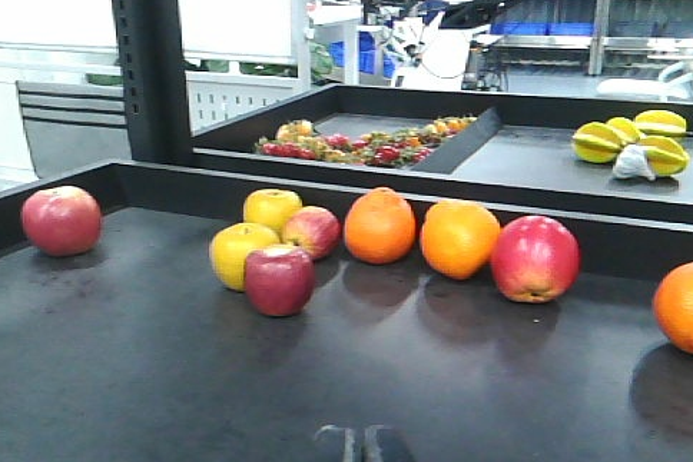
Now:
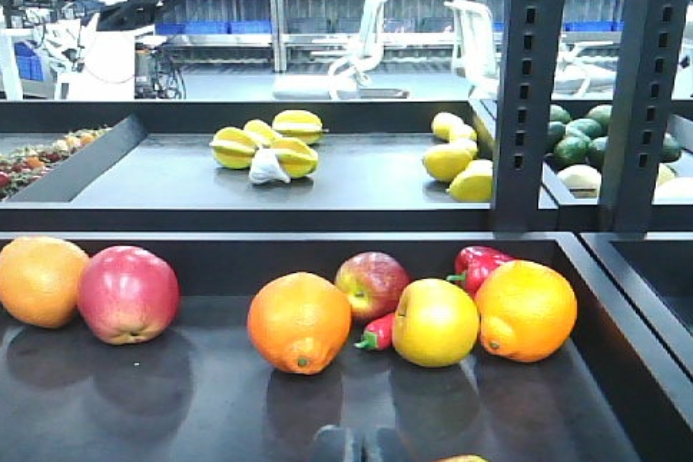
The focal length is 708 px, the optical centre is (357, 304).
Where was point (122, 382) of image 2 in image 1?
[528, 332]
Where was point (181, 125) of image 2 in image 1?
[534, 118]
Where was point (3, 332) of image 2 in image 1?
[418, 276]
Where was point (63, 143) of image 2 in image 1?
[433, 127]
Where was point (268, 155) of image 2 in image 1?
[636, 151]
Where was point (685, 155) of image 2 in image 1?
out of view
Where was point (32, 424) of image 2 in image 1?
[461, 350]
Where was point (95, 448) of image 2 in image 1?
[518, 379]
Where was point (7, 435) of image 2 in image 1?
[444, 355]
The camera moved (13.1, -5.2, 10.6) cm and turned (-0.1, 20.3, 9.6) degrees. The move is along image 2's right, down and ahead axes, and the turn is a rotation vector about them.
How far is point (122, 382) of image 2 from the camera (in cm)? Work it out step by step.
In image 1: (528, 332)
Lens distortion: small
Without the rotation = (528, 332) rotated by (0.1, -20.3, -9.6) degrees = (277, 323)
Disparity in x = 277 - 122 = 155 px
Pixels from centre = 277 - 357 = -80 px
Depth = (focal length × move right - pixels from centre × move ahead) / disparity = (708 × 13.1 - (-80) × 10.6) / 155 = (9274.8 - (-848)) / 155 = 10122.8 / 155 = 65.3 cm
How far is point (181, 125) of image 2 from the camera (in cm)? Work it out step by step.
In image 1: (534, 118)
Lens distortion: small
Without the rotation = (534, 118) rotated by (0.1, -20.3, -9.6) degrees = (247, 114)
Disparity in x = 247 - 181 = 66 px
Pixels from centre = 247 - 357 = -110 px
Depth = (focal length × move right - pixels from centre × move ahead) / disparity = (708 × 13.1 - (-110) × 10.6) / 66 = (9274.8 - (-1166)) / 66 = 10440.8 / 66 = 158.2 cm
